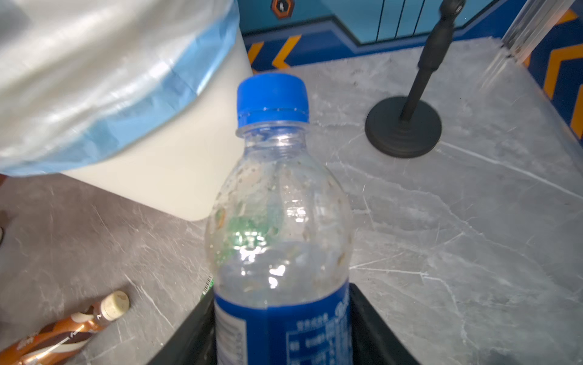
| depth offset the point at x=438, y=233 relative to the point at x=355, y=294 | 19.0 cm. |
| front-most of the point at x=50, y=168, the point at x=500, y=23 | The point at x=50, y=168. |
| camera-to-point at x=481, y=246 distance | 25.6 cm. |
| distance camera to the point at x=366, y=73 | 42.1 cm. |
